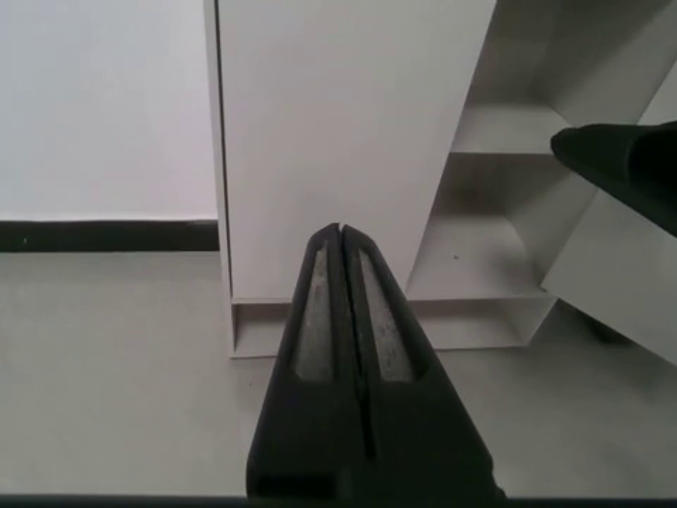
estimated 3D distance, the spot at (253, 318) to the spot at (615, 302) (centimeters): 47.8
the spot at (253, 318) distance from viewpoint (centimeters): 68.0
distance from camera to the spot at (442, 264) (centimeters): 66.8
